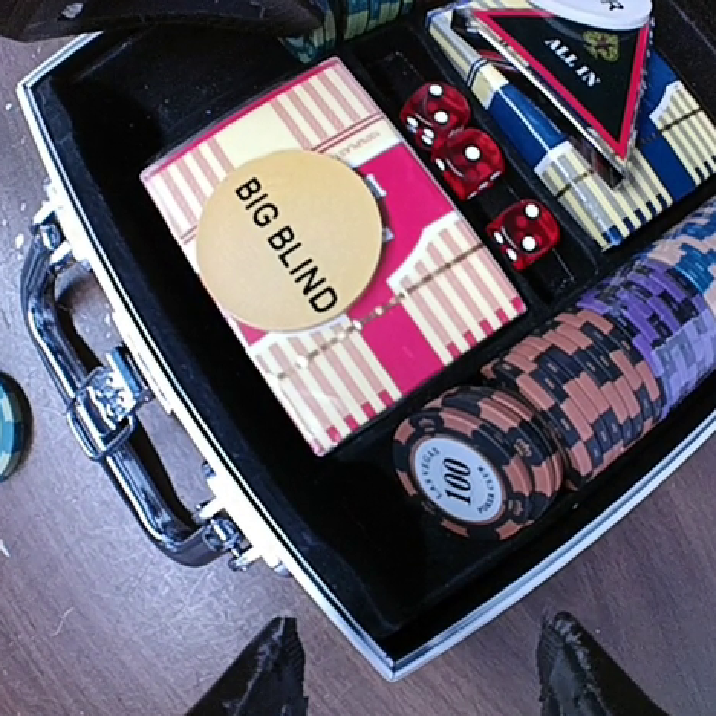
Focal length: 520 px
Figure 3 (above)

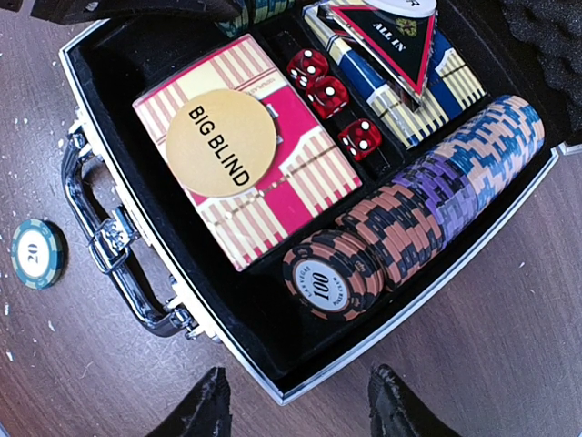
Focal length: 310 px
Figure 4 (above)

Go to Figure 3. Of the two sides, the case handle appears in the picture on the left.
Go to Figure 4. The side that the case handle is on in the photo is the left.
